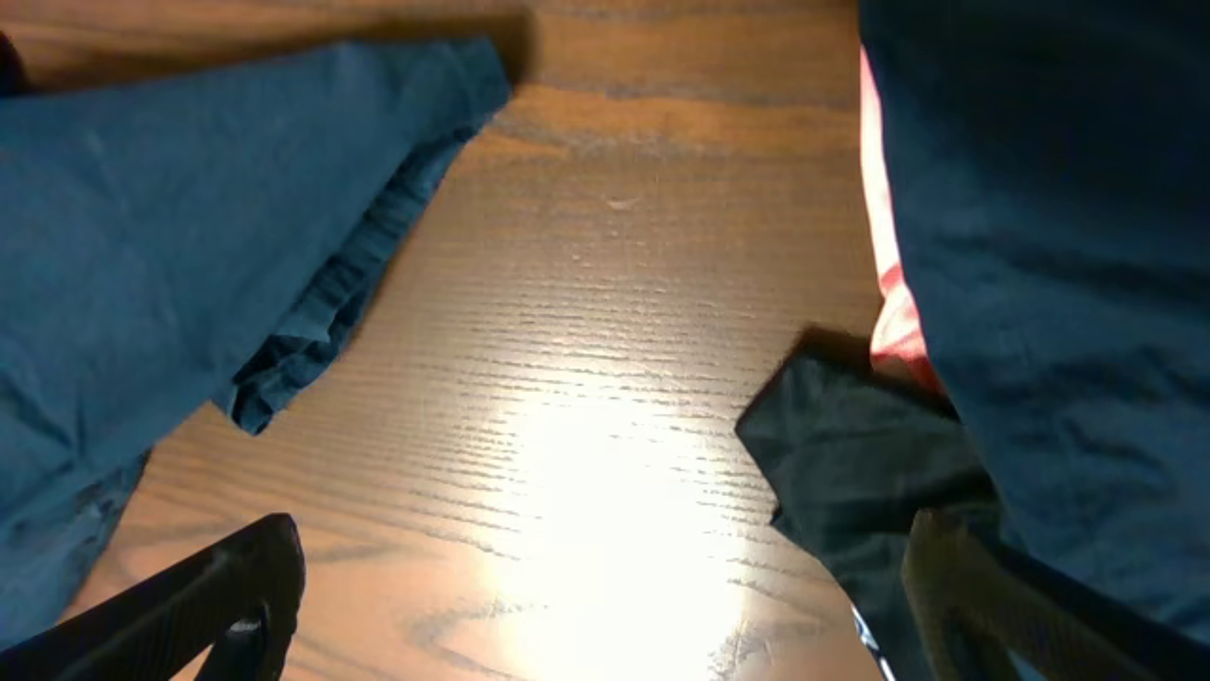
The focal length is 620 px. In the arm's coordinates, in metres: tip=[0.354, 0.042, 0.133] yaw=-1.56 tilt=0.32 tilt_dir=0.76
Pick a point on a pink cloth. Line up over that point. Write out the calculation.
Pink cloth: pixel (897, 343)
Spot straight below the gripper: (686, 358)
Error right in the image ≈ 0.071 m
Error up in the image ≈ 0.011 m
Image right, in the arm's axes = (cos(yaw), sin(yaw)) = (cos(-1.56), sin(-1.56)) = (0.011, -1.000)
Image up, in the arm's axes = (-sin(yaw), cos(yaw)) = (1.000, 0.011)
Move = error right × image right + error up × image up = 0.071 × (0.011, -1.000) + 0.011 × (1.000, 0.011) = (0.012, -0.071) m
New position = tip + move = (0.354, 0.042) + (0.012, -0.071) = (0.366, -0.029) m
Distance to move = √(0.012² + (-0.071)²) = 0.072 m
Lined up before the move (within 0.02 m)? 0.072 ≥ 0.02, so no
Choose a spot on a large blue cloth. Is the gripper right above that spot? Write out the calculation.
Large blue cloth: pixel (216, 192)
Spot straight below the gripper: (686, 358)
Error right in the image ≈ -0.172 m
Error up in the image ≈ 0.062 m
Image right, in the arm's axes = (cos(yaw), sin(yaw)) = (cos(-1.56), sin(-1.56)) = (0.011, -1.000)
Image up, in the arm's axes = (-sin(yaw), cos(yaw)) = (1.000, 0.011)
Move = error right × image right + error up × image up = -0.172 × (0.011, -1.000) + 0.062 × (1.000, 0.011) = (0.060, 0.173) m
New position = tip + move = (0.354, 0.042) + (0.060, 0.173) = (0.414, 0.215) m
Distance to move = √(0.060² + 0.173²) = 0.183 m
Lined up (within 0.02 m)? 0.183 ≥ 0.02, so no
